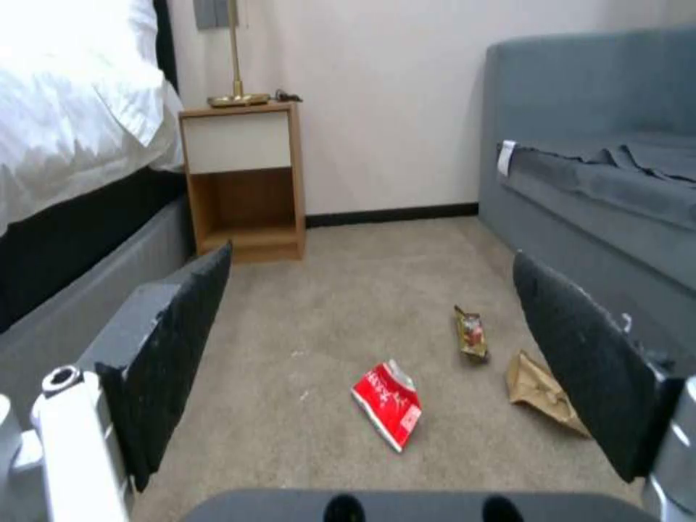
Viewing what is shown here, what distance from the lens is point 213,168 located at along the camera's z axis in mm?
1270

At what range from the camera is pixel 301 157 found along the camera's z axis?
5.294 ft

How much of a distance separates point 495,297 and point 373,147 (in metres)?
0.791

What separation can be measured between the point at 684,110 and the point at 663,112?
0.083 meters

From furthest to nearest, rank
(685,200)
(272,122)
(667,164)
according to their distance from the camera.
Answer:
1. (272,122)
2. (667,164)
3. (685,200)

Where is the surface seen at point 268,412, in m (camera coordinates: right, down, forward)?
(-0.164, 0.242, 0.740)

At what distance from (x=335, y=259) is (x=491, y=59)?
36.12 inches

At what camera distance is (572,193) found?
3.042 feet

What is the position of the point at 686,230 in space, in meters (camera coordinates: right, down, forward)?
(0.612, -0.038, 0.626)

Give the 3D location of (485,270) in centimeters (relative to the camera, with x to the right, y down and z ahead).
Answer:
(48.2, 3.1, 122.3)

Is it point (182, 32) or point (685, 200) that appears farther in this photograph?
point (182, 32)

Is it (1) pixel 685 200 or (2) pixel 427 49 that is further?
(2) pixel 427 49

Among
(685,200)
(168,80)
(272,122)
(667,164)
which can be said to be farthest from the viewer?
(168,80)

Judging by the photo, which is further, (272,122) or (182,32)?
(182,32)

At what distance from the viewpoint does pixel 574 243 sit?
94.0cm

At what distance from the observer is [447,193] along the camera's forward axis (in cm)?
167.6

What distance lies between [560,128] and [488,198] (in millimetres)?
344

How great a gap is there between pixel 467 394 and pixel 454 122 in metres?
1.107

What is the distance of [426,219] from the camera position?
1.691 meters

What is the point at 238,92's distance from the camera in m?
1.335

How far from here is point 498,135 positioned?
1.454 m

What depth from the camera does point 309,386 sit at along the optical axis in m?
0.800

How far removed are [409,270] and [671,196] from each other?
28.58 inches
